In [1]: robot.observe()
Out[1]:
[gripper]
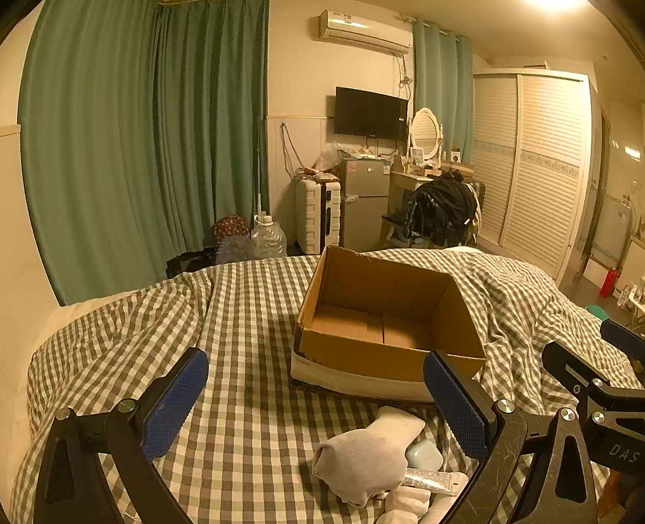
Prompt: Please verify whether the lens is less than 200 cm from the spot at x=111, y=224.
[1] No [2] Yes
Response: 2

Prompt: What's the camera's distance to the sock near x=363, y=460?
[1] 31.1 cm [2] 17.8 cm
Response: 2

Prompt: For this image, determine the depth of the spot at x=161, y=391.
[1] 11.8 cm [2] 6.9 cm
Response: 2

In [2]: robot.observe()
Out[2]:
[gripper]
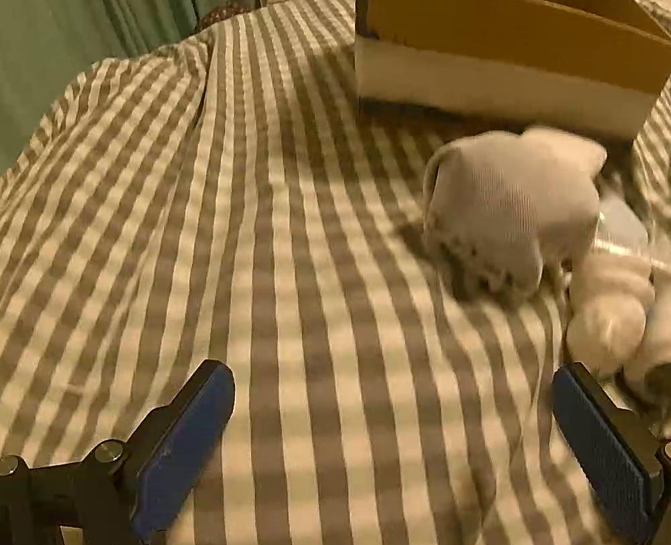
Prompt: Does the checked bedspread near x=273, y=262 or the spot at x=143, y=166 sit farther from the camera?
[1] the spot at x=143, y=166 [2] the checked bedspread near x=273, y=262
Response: 1

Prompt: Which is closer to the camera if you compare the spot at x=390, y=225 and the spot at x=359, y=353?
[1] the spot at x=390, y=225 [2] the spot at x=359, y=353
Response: 2

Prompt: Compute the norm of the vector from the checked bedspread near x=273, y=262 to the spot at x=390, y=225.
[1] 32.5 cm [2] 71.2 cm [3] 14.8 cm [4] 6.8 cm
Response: 4

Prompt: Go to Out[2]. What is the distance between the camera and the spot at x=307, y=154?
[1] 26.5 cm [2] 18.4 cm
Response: 1

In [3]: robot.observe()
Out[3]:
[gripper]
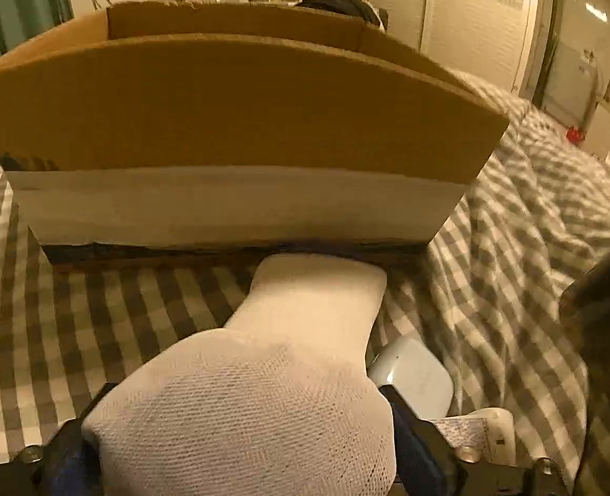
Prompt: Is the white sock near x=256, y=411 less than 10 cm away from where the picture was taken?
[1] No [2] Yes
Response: 2

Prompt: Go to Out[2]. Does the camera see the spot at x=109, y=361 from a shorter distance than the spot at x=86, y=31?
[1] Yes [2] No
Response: 1

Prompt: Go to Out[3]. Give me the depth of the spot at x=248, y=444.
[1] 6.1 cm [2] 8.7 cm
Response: 1

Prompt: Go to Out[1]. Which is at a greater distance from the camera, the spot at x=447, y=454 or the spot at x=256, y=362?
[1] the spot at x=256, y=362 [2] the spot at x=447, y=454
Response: 1

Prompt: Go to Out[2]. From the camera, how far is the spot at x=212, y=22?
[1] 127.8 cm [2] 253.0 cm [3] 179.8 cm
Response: 3

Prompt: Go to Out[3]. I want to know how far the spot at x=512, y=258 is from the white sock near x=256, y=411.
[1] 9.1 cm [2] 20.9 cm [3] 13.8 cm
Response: 2

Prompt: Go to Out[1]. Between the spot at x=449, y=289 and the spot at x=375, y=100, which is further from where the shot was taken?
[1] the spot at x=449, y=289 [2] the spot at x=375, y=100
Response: 2

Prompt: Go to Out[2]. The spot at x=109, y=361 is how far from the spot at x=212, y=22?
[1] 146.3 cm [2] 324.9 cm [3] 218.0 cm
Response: 3

